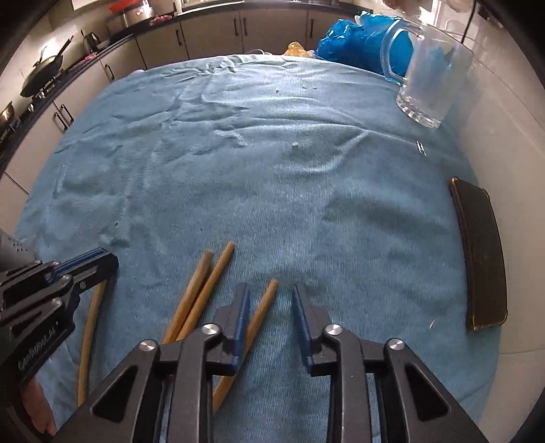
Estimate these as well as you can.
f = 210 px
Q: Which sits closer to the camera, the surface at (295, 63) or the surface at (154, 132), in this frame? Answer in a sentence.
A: Depth-wise, of the surface at (295, 63) and the surface at (154, 132), the nearer is the surface at (154, 132).
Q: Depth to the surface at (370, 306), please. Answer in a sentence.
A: Looking through the camera, the surface at (370, 306) is about 12.2 centimeters away.
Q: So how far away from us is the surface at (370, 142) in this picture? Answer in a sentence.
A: In camera coordinates, the surface at (370, 142) has a depth of 17.7 centimeters.
